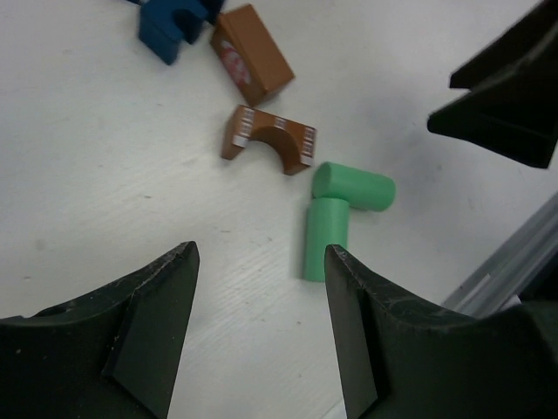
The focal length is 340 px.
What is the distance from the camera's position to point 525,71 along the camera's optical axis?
0.587 ft

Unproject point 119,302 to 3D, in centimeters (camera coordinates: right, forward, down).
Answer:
(-3.7, 8.2, 2.2)

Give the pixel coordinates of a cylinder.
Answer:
[328, 237]

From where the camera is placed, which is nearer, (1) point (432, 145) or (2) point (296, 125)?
(2) point (296, 125)

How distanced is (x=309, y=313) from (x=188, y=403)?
103mm

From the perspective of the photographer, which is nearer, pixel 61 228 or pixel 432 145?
pixel 61 228

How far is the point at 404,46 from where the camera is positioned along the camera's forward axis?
0.333 meters

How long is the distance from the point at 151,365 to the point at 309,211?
0.180 metres

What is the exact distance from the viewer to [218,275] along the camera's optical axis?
237mm

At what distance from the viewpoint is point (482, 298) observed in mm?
337

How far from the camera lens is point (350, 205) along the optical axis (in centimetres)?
26.7

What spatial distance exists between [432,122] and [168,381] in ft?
0.763

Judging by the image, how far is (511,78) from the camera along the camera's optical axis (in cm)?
18.8

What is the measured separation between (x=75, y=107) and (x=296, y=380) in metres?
0.238

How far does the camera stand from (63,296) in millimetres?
199

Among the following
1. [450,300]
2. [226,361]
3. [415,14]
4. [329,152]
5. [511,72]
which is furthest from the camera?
[415,14]

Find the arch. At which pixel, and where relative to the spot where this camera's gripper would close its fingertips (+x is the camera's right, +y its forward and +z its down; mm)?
(268,138), offset (3, 101, -71)

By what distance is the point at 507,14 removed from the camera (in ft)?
1.339

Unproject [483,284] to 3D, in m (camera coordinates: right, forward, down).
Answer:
(0.211, 0.339, 0.071)
